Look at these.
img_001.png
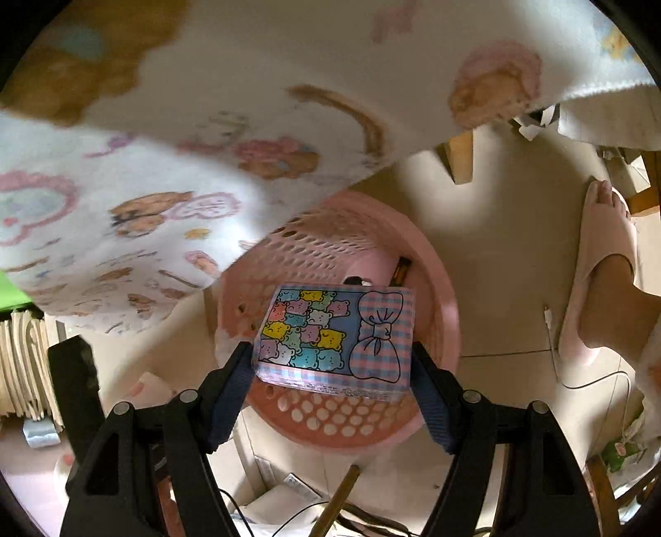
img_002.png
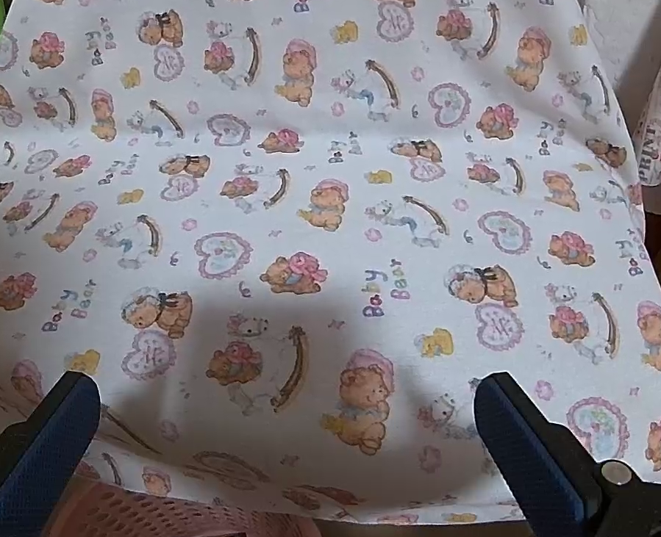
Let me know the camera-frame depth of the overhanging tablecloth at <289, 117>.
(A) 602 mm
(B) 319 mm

B

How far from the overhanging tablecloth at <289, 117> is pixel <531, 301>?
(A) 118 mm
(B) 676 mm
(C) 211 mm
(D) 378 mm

C

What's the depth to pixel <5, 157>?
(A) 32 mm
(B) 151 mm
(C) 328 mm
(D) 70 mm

C

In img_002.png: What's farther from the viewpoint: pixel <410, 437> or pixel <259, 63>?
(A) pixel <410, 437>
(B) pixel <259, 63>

B

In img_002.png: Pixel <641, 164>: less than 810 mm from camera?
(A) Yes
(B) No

A

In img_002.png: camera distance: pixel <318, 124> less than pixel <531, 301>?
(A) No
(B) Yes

A

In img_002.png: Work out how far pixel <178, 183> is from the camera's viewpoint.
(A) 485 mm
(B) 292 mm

B

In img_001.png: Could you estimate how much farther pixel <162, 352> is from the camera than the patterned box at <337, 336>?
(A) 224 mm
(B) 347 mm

B

